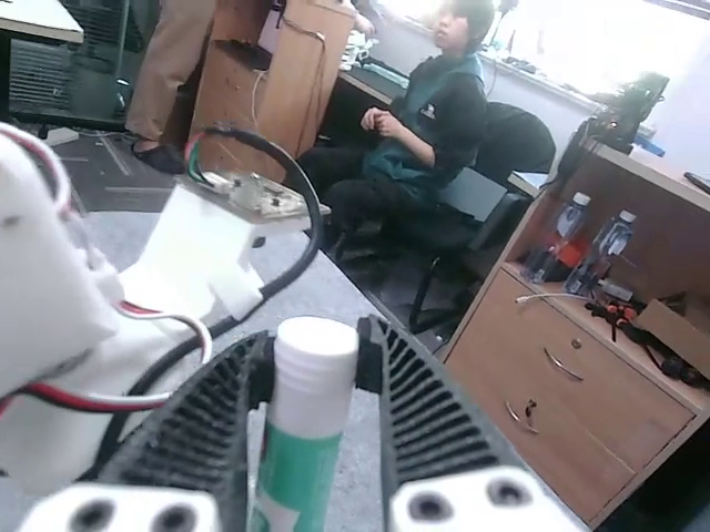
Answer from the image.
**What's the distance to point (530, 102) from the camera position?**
167.0 centimeters

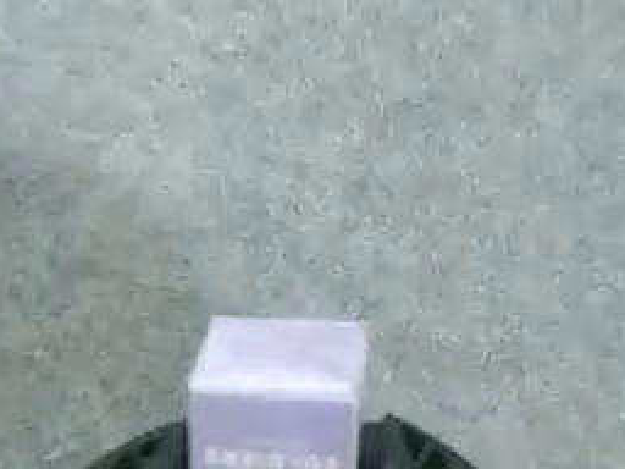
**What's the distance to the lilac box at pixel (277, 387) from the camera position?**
11.6 centimeters

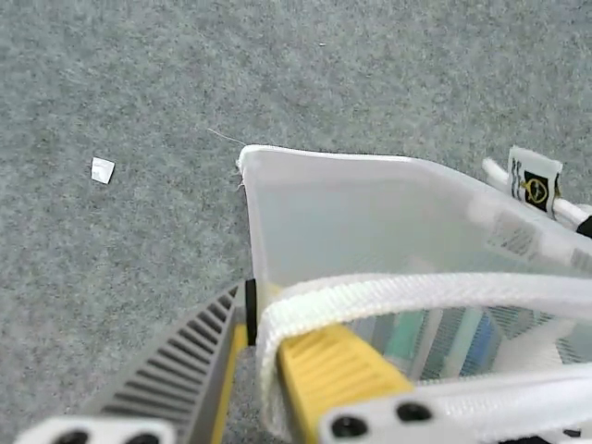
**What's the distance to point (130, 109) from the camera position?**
27.2 centimeters

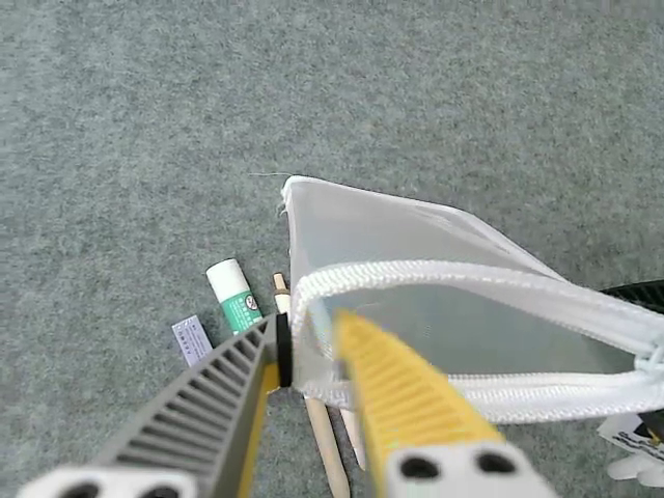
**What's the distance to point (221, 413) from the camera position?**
8.9 centimeters

